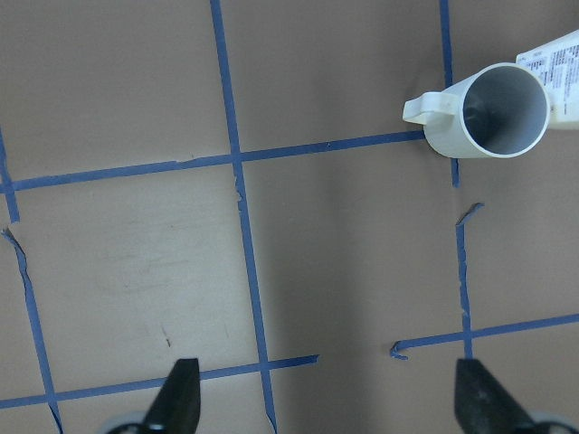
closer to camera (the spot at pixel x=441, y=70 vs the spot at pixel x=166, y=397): spot at pixel x=166, y=397
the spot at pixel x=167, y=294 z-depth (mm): 464
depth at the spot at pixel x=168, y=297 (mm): 465
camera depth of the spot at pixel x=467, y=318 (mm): 491
